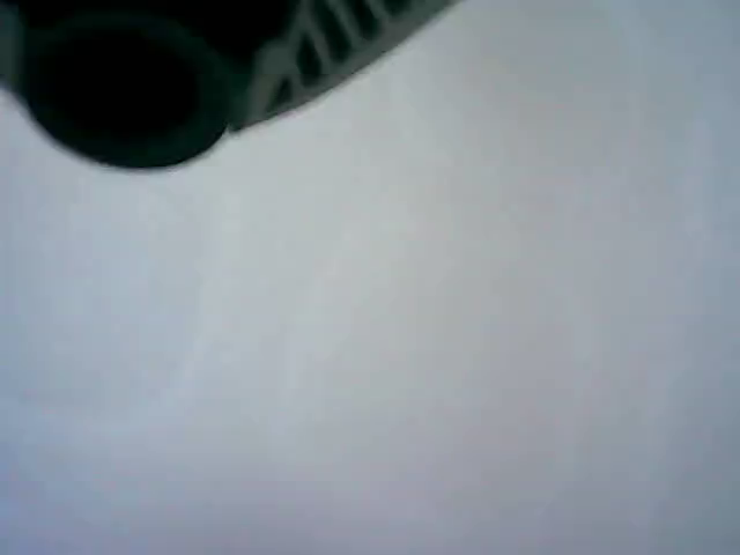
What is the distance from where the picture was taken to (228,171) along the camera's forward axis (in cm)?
21.3

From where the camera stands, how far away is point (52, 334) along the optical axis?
0.24 metres

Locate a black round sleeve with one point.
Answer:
(117, 97)

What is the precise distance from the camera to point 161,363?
9.51 inches

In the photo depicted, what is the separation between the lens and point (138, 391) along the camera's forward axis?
0.25 meters

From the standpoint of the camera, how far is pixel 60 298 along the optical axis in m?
0.23

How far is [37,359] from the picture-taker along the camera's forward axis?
0.793 ft

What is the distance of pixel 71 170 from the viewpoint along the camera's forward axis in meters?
0.21

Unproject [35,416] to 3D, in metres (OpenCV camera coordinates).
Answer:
(-0.168, 0.067, 0.252)

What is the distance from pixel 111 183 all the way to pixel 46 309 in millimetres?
68

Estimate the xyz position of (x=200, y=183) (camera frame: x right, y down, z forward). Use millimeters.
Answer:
(-75, -39, 214)

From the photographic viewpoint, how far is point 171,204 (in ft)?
0.71

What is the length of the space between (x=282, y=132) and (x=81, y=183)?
0.09m
